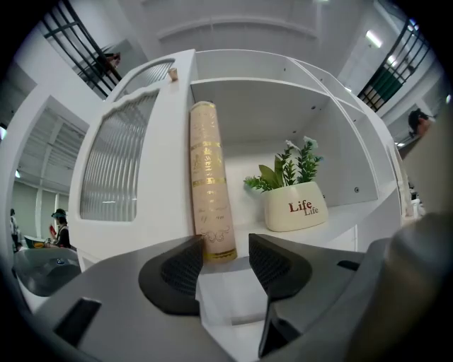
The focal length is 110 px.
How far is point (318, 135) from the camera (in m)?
0.282
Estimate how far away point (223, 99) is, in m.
0.219
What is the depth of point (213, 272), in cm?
9.9
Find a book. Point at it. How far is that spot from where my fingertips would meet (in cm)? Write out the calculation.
Where the fingertips would meet: at (234, 231), depth ≈ 11.0 cm
Book: at (211, 191), depth ≈ 10.9 cm
Ahead = object depth - fingertip depth = 10.9 - 11.0 = -0.1 cm
Right of the fingertips ≈ -2.4 cm
Down from the fingertips ≈ -4.4 cm
Distance = sqrt(ahead^2 + right^2 + down^2) = sqrt((-0.1)^2 + (-2.4)^2 + (-4.4)^2) = 5.0 cm
